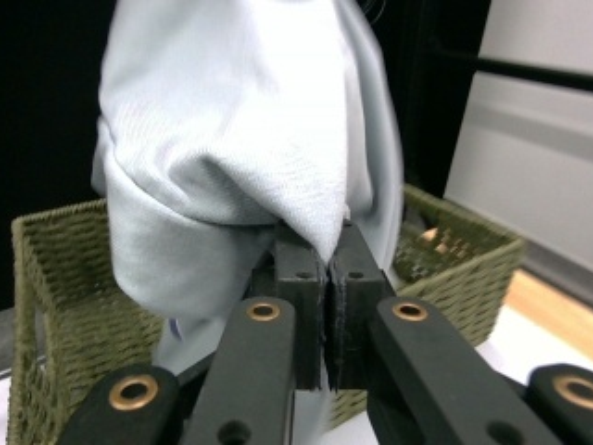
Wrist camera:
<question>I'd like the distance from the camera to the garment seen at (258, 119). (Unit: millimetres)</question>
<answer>102 mm</answer>
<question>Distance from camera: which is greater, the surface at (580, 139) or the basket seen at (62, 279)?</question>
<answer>the surface at (580, 139)</answer>
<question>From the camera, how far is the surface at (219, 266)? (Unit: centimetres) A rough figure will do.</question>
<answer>12 cm</answer>
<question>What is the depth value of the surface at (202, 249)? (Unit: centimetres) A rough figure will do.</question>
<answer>12 cm</answer>
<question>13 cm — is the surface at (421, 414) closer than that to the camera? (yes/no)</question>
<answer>yes</answer>
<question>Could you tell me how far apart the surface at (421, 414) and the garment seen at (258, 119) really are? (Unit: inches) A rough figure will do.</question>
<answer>3 in</answer>
